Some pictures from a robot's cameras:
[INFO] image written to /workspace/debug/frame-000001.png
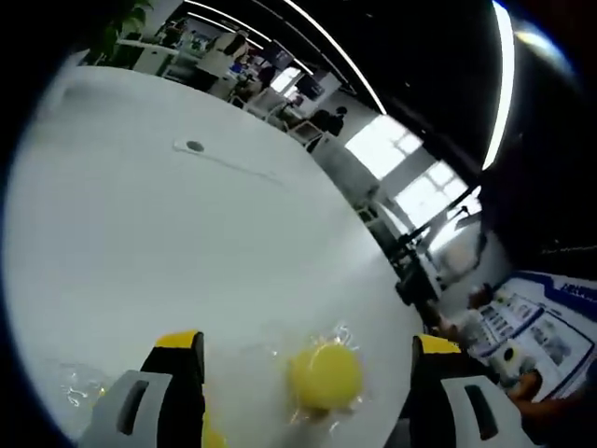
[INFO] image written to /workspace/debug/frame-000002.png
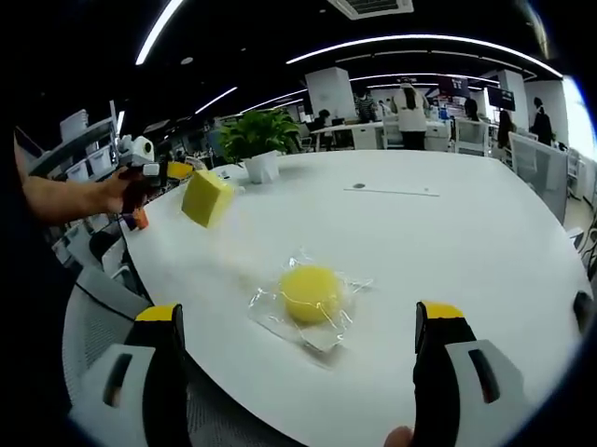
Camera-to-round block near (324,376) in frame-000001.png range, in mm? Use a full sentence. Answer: The round block near (324,376) in frame-000001.png lies at roughly 153 mm from the camera.
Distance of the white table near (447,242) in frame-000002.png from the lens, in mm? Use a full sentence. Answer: The depth of the white table near (447,242) in frame-000002.png is 282 mm.
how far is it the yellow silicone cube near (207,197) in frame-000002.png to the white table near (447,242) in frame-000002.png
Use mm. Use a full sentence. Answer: The segment joining the yellow silicone cube near (207,197) in frame-000002.png and the white table near (447,242) in frame-000002.png has a length of 431 mm.
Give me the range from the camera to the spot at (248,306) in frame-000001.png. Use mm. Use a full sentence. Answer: Looking through the camera, the spot at (248,306) in frame-000001.png is about 196 mm away.
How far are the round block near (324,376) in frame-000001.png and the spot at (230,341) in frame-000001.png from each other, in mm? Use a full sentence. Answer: The 3D distance between the round block near (324,376) in frame-000001.png and the spot at (230,341) in frame-000001.png comes to 93 mm.
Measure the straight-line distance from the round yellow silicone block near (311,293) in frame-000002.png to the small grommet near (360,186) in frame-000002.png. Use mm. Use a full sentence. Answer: The distance separating the round yellow silicone block near (311,293) in frame-000002.png and the small grommet near (360,186) in frame-000002.png is roughly 448 mm.
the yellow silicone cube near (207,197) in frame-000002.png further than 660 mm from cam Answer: No.
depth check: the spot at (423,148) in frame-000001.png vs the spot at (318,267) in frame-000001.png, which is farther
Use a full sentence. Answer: Of the two, the spot at (423,148) in frame-000001.png and the spot at (318,267) in frame-000001.png, the farther is the spot at (423,148) in frame-000001.png.
